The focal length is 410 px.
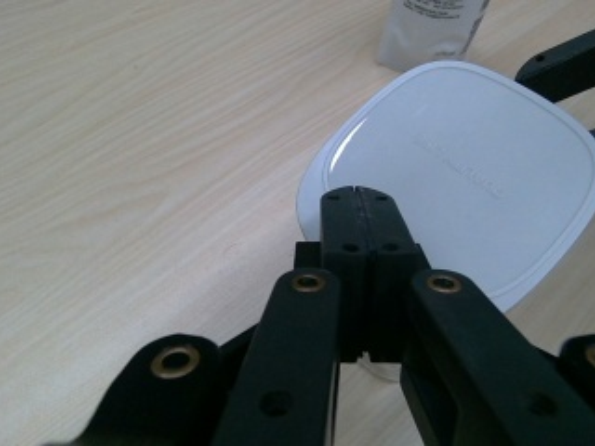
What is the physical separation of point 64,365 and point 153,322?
45 mm

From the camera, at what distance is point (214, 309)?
8.81 inches

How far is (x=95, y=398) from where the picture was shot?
0.20 metres

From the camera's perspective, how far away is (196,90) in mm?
316

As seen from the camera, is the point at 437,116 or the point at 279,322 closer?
the point at 279,322

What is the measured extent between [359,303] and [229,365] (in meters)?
0.03

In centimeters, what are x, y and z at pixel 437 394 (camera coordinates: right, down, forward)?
(2.5, 3.0, 6.9)

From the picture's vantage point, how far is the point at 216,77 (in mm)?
323

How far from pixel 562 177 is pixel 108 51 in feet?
1.15

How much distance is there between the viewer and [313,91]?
31.5 cm

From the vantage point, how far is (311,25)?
36.1 cm

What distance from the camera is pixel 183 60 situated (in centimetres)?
33.4

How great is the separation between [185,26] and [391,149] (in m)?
0.30

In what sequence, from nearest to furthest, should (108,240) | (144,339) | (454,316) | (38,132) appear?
(454,316)
(144,339)
(108,240)
(38,132)

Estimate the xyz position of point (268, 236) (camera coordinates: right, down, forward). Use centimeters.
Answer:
(-1.7, 0.8, 24.7)

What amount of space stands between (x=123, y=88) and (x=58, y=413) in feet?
0.75

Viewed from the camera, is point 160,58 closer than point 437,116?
No

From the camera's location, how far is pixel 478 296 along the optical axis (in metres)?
0.07

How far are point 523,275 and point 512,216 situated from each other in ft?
0.06

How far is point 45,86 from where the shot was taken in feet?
1.04

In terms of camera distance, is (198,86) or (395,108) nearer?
(395,108)

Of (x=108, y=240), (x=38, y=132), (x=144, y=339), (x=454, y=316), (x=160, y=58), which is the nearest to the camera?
(x=454, y=316)

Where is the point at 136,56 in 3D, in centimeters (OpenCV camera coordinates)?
(-13.0, -13.5, 33.7)
